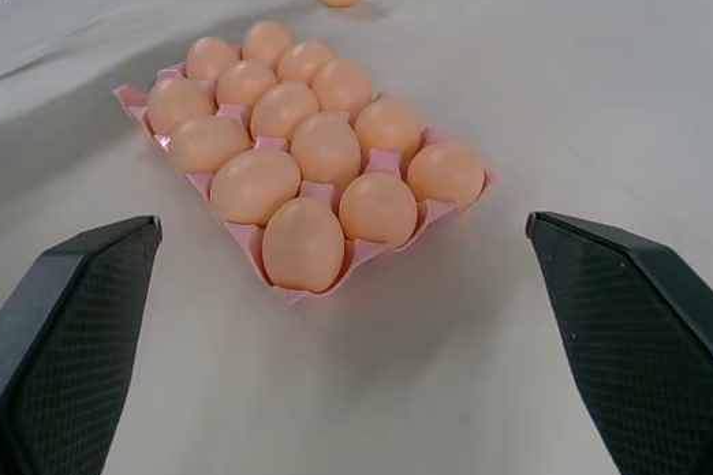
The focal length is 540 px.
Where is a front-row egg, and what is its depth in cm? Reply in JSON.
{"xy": [377, 204], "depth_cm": 26.8}
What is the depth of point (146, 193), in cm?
34.2
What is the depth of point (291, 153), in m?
0.307
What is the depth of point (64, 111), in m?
0.410
